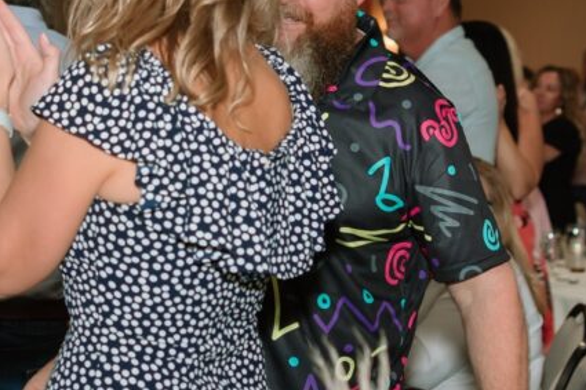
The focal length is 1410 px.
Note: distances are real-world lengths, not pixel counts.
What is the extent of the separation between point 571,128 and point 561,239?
2.42 m

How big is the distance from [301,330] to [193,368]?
22.1 inches

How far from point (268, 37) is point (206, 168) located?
229 millimetres

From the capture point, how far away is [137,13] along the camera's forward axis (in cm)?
171

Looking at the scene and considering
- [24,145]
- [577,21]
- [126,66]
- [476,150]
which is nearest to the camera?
[126,66]

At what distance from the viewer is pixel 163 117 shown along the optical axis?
170 cm

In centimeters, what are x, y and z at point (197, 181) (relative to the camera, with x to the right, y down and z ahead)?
(-12, -2, 171)

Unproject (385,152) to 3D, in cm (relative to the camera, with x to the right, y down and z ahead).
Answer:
(15, -7, 230)

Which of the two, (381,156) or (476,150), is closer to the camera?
(381,156)

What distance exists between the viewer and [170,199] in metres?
1.70

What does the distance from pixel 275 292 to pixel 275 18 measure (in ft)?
2.14

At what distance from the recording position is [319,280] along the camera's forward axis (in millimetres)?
2337

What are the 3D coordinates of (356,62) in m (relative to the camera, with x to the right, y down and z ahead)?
(0.11, -0.23, 2.41)

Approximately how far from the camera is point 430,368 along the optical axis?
3.46 metres

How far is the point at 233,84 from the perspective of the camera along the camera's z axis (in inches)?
68.8

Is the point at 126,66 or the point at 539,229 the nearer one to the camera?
the point at 126,66

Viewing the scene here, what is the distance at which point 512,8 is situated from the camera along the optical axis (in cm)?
1527

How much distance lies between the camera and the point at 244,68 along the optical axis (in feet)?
5.79

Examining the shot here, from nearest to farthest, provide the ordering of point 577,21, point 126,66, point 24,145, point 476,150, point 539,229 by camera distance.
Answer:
point 126,66
point 24,145
point 476,150
point 539,229
point 577,21

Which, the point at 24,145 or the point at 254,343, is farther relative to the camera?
the point at 24,145

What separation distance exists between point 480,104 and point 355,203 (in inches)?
107

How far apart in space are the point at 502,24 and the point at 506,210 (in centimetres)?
1175

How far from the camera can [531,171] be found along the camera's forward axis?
599 cm
